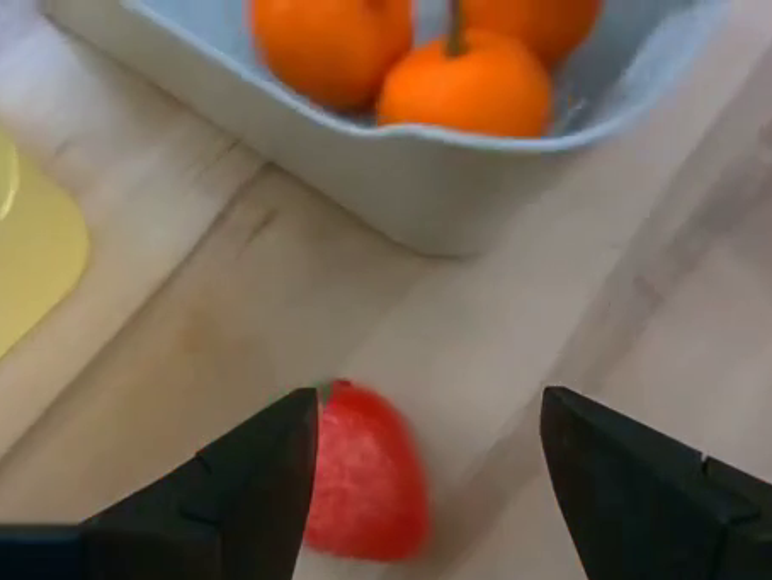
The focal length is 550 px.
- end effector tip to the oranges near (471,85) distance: 7.2 cm.
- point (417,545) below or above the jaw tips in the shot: Below.
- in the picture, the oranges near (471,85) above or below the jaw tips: Above.
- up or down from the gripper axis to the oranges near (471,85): Up.
